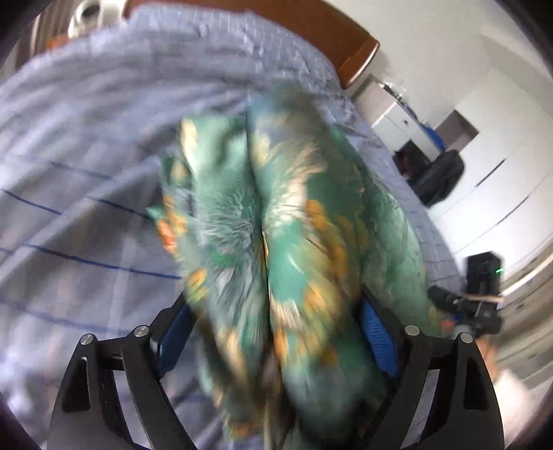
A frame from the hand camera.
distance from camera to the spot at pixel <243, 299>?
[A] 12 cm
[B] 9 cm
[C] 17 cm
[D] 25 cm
[B] 9 cm
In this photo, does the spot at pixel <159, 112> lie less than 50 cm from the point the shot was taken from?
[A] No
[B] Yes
[B] Yes
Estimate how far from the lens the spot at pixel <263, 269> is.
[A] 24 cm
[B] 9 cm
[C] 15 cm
[B] 9 cm
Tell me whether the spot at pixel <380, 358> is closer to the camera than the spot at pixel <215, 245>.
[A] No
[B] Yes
[B] Yes
